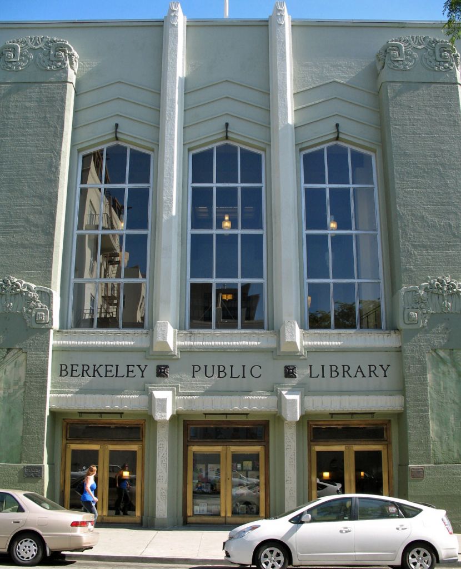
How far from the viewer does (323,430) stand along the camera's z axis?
54.1 ft

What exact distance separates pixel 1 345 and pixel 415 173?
11628 millimetres

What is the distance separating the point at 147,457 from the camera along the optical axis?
53.3 ft

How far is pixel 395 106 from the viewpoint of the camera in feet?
57.9

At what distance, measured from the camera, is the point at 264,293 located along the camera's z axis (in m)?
17.1

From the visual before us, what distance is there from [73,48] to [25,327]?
817 cm

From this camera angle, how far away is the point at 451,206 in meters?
17.0

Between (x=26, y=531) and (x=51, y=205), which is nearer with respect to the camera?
(x=26, y=531)

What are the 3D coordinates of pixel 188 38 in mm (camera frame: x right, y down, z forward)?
(-1222, -7084, 18578)

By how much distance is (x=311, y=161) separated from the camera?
714 inches

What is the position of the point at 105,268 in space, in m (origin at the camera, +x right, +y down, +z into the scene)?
(-3.37, -0.43, 17.47)

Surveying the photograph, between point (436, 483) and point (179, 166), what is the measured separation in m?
10.4

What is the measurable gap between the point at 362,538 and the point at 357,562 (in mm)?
393

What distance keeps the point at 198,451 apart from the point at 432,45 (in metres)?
12.8

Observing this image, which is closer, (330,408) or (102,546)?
(102,546)

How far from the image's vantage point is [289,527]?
11164 mm

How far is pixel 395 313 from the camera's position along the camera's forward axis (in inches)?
654

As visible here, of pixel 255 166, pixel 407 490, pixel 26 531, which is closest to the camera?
pixel 26 531

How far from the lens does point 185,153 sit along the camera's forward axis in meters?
17.9

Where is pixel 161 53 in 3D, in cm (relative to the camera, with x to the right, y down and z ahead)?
(-198, -661, 1845)

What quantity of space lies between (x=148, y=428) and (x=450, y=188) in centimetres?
1006

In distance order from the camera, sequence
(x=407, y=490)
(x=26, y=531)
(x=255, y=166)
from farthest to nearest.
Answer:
(x=255, y=166) → (x=407, y=490) → (x=26, y=531)
